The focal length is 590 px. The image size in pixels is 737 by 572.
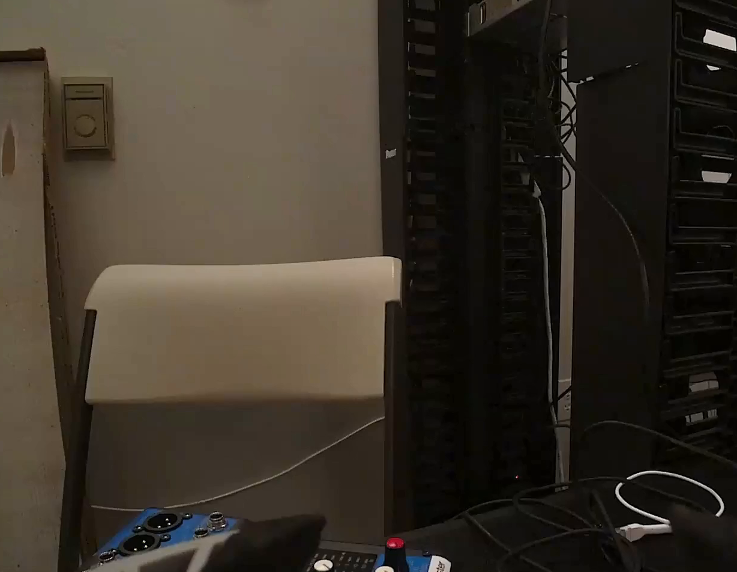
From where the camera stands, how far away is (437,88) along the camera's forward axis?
111.7cm

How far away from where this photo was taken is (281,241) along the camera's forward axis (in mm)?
1198

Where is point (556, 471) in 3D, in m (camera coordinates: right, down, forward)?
(0.455, 0.456, 1.367)

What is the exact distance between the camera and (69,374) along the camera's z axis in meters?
0.957

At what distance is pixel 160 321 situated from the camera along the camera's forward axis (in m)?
0.908

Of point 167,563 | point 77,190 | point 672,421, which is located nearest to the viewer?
point 167,563

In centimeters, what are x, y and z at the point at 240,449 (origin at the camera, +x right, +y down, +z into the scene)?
(-26.8, 32.4, 120.2)

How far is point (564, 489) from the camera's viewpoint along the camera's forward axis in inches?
19.19

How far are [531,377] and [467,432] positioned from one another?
20.6 centimetres

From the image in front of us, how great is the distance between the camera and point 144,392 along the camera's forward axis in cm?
88.4

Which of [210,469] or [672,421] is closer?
[672,421]

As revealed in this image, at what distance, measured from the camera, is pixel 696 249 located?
524 mm

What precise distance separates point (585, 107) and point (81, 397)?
77.9 centimetres

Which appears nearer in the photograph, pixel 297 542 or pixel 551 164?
pixel 297 542

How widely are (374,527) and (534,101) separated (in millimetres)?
1007

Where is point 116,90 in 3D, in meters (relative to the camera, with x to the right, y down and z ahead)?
(-0.444, -0.344, 1.086)

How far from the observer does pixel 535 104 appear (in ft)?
3.984

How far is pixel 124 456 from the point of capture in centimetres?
112.3

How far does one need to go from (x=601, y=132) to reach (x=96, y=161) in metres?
0.870

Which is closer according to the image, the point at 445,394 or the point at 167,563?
the point at 167,563

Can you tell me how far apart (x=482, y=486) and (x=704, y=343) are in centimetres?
77.6

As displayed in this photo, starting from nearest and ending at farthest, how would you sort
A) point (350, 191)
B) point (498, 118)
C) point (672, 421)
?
1. point (672, 421)
2. point (498, 118)
3. point (350, 191)

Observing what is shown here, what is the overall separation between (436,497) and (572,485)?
0.753 meters
